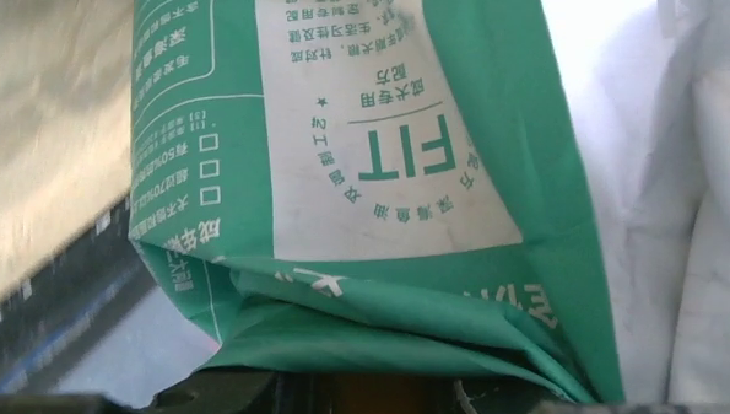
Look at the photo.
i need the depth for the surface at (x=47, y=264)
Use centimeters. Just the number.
26.3
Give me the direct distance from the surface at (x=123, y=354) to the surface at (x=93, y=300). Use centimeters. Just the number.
10.2
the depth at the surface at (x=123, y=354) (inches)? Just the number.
15.8
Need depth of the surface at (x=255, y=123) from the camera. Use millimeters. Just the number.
124
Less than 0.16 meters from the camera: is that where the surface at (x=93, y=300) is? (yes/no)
no
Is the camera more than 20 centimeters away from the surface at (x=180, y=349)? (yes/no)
yes
